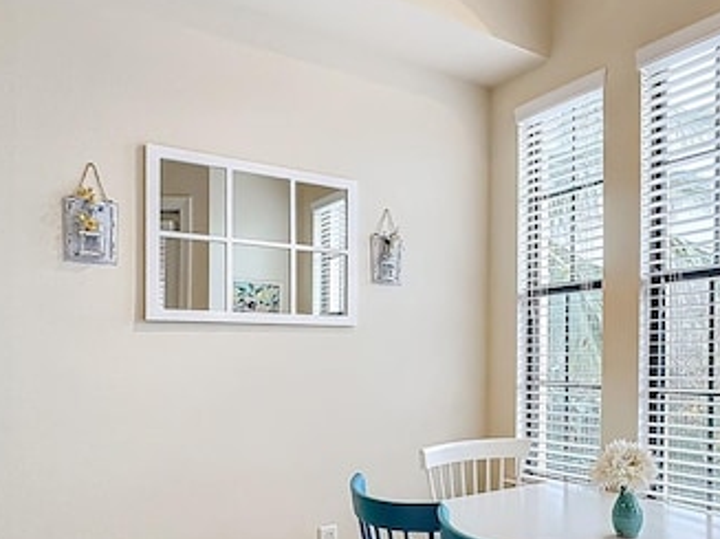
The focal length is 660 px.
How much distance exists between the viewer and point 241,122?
2.82m

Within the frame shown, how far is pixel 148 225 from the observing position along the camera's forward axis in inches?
103

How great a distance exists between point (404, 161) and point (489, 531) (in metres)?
1.82

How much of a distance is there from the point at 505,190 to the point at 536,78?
1.79 feet

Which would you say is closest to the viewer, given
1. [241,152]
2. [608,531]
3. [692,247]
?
[608,531]

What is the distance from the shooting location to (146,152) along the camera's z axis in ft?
8.63

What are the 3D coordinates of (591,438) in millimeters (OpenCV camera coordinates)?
(1000, 734, 2683)

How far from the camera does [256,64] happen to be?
2.87 meters

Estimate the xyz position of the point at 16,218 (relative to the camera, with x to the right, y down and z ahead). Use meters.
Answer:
(-1.07, -0.14, 2.45)

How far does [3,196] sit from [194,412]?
36.7 inches

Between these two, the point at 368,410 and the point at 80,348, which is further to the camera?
the point at 368,410

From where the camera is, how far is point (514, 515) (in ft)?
6.81

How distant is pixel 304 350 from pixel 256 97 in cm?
103

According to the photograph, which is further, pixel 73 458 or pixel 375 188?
pixel 375 188

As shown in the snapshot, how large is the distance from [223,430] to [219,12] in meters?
1.61

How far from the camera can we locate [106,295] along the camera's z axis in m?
2.54

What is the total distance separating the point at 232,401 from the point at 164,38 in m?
1.36

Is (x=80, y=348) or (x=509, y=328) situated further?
(x=509, y=328)

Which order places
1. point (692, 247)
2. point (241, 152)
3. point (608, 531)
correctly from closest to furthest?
point (608, 531), point (692, 247), point (241, 152)

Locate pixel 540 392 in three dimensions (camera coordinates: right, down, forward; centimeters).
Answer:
(86, 59, 302)

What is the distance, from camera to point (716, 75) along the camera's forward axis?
2.25 metres

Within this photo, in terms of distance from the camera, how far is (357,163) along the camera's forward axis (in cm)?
306

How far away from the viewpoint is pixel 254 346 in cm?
276
